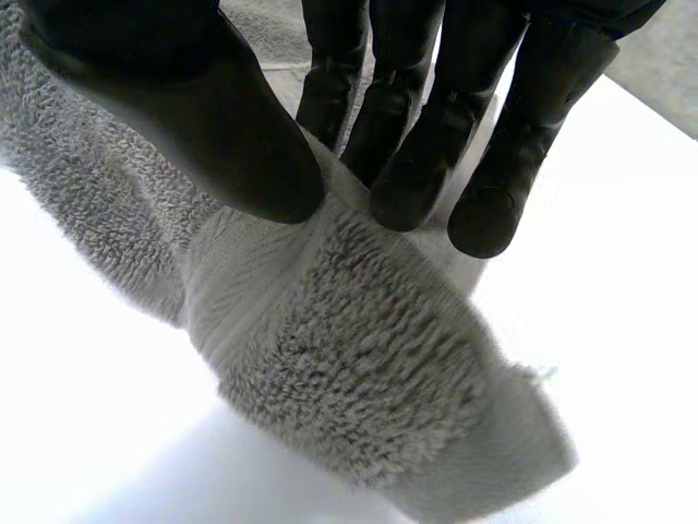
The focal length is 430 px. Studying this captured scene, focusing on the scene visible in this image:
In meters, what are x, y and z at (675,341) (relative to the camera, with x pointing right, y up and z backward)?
(0.207, -0.052, -0.267)

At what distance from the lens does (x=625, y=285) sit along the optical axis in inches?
11.36

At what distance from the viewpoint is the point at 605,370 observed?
0.774 ft

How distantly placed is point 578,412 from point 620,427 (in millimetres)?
22

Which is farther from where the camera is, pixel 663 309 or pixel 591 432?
pixel 663 309

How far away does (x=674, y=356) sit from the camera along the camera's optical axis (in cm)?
25.8

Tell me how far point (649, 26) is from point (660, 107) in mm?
105

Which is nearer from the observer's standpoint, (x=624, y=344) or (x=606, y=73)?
(x=624, y=344)

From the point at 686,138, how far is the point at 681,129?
3.3 cm

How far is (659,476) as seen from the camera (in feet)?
0.669

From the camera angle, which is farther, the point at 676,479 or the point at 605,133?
the point at 605,133

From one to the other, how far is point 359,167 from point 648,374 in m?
0.221

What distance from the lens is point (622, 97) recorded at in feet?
1.844

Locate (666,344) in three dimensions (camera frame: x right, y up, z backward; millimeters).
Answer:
(198, -53, -262)

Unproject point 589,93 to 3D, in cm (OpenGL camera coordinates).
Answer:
(30.6, 20.7, -53.3)

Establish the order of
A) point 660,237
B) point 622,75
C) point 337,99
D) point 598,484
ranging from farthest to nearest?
point 622,75
point 660,237
point 598,484
point 337,99

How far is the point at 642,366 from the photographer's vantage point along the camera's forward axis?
0.806 feet

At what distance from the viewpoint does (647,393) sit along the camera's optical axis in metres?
0.234

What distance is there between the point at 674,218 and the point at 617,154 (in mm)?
92

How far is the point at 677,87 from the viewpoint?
0.557m

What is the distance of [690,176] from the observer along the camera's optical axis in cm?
46.7

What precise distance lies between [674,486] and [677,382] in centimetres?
6.7

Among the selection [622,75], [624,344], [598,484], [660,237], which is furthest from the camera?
[622,75]
